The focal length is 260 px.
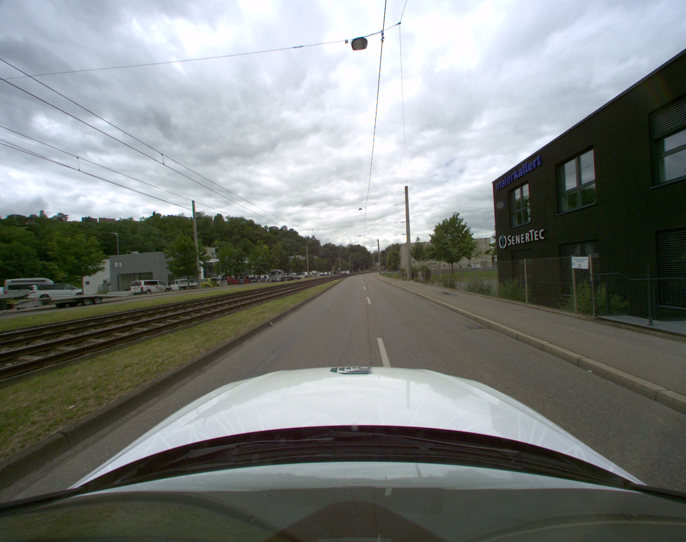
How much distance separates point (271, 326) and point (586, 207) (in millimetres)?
13404

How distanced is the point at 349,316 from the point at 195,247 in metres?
36.4

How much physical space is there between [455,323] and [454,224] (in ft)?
99.4

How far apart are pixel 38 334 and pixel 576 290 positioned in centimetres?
1739

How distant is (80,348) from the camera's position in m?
5.29

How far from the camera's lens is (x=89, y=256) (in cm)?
2456

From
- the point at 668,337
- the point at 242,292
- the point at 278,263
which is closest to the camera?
the point at 668,337

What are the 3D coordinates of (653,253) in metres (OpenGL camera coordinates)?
(10.06, 0.53, -8.46)

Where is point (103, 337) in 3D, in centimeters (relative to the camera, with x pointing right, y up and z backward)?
(-683, -187, -717)

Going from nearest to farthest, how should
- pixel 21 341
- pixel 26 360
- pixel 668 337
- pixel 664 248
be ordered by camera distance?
pixel 668 337
pixel 26 360
pixel 21 341
pixel 664 248

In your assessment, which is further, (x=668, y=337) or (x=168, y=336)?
(x=168, y=336)

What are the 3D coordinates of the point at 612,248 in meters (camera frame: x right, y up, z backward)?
(10.13, 0.81, -9.83)

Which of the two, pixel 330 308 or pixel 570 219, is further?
pixel 570 219

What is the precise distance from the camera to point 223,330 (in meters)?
6.64

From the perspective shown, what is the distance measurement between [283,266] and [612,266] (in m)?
64.7

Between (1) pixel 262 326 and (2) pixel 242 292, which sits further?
(2) pixel 242 292

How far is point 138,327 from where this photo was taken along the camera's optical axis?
8298 mm

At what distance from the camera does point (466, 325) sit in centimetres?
708

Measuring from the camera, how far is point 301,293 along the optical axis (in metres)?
18.1

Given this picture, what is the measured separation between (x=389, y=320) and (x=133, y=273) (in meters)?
59.9

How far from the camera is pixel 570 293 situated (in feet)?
27.3

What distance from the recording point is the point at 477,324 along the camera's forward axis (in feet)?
23.4

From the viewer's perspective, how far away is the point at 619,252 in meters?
9.55
